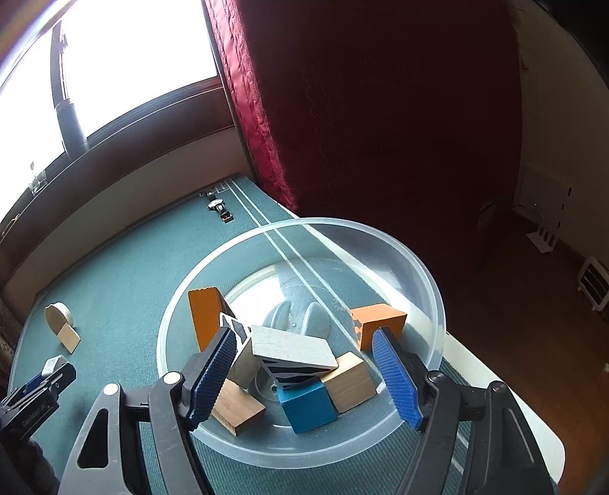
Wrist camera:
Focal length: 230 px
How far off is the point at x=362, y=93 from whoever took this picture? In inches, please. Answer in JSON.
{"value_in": 12}
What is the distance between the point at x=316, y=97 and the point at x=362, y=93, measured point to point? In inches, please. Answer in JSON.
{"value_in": 3}
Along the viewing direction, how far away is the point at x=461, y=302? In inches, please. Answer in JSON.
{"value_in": 33}
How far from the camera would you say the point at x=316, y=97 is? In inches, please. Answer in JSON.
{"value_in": 11}
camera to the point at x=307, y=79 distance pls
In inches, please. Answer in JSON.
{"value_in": 10}
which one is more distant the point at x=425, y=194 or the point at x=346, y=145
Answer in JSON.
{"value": "point at x=425, y=194"}
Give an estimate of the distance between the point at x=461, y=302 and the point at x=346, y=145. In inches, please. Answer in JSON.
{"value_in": 33}
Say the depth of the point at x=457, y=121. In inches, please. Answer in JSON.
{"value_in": 17}
